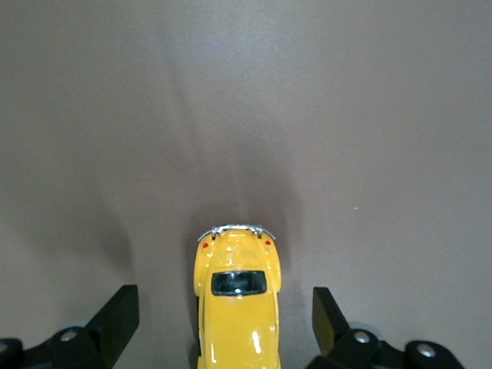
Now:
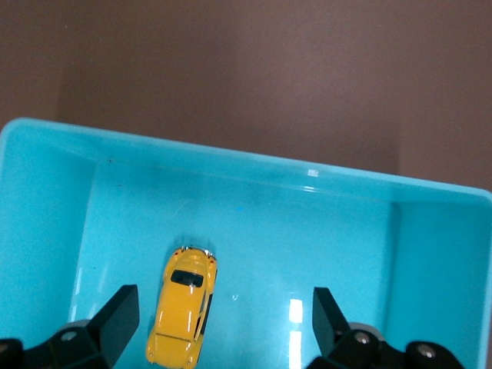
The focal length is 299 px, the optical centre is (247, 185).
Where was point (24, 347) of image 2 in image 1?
on the gripper
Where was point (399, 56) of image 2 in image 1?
[404, 248]
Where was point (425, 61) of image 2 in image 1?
[444, 241]
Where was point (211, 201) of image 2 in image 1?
out of view
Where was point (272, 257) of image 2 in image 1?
out of view
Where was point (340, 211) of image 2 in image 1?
out of view
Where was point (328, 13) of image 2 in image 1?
[273, 219]
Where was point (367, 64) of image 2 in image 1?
[359, 279]
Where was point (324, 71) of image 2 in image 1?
[295, 315]
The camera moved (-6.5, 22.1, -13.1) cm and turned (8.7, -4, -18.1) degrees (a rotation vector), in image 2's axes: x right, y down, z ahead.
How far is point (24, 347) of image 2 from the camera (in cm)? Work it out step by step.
In image 1: it moves with the camera, so can't triangulate
Depth ≈ 22.2 cm
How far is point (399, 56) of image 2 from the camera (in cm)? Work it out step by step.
In image 1: (404, 248)
Lens distortion: small
Corrected for the turn = (404, 248) rotated by (-8.7, 4, 18.1) degrees = (404, 355)
Shift in y = 355 - 56 = 299 px
Pixels from centre = 355 - 185 = 170 px
Depth = (focal length × move down - pixels from centre × move ahead) / shift = (299 × 22.1 - 170 × (-13.1)) / 299 = (6607.9 - (-2227)) / 299 = 8834.9 / 299 = 29.5 cm
